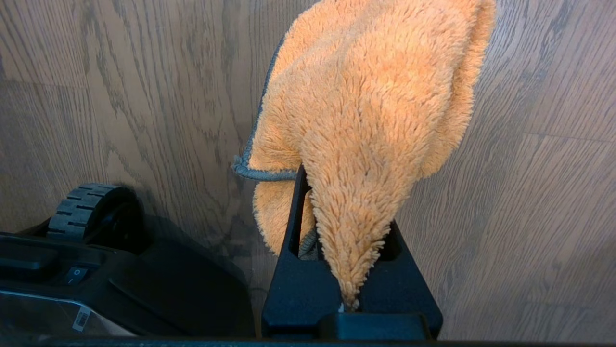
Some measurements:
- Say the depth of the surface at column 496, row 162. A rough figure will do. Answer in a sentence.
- It's about 443 millimetres away.
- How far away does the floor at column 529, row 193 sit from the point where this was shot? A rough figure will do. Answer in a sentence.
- It's about 463 millimetres away.
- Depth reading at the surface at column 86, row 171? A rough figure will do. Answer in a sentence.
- The camera is 516 millimetres from the surface at column 86, row 171.
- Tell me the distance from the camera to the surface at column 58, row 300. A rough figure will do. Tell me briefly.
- 300 millimetres or so.
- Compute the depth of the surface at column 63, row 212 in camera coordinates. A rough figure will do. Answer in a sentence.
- The depth is 422 millimetres.
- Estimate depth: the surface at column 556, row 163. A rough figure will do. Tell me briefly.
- Depth: 441 millimetres.
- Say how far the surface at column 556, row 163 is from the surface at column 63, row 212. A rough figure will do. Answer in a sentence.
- I get 712 millimetres.
